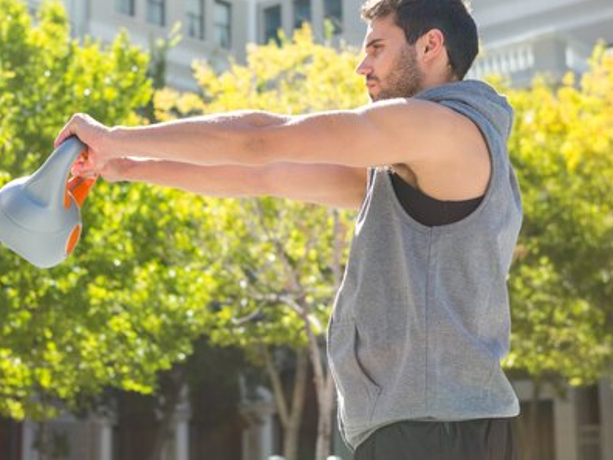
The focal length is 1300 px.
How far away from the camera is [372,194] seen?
310 cm

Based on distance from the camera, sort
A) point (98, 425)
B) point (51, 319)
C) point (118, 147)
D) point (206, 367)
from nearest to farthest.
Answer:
point (118, 147)
point (51, 319)
point (206, 367)
point (98, 425)

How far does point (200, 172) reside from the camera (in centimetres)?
334

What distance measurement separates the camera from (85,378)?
19.9 metres

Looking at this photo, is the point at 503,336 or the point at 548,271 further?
the point at 548,271

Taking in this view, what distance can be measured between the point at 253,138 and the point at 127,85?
61.6ft

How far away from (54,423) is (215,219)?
51.9 feet

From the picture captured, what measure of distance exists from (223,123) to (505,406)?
0.94 metres

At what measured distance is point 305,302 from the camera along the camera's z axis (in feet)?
66.8

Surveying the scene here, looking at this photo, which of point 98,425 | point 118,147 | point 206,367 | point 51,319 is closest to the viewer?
point 118,147

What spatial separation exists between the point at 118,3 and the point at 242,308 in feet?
53.0

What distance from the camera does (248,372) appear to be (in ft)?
104

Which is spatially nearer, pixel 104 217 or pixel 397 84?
pixel 397 84

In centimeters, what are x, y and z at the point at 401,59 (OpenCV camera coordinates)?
(23, -41, 314)

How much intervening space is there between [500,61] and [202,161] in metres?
26.8

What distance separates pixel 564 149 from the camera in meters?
20.2

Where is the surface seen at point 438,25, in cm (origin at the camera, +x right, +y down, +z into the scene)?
(32, -49, 313)

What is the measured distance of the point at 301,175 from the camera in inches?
135

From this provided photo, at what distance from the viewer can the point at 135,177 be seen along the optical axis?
10.7 feet

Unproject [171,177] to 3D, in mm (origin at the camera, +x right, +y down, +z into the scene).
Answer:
(-341, -132, 3265)

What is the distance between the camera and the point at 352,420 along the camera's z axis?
9.96 ft

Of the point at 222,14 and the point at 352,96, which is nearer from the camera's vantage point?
the point at 352,96

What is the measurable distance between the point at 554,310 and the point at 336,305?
17.8 meters
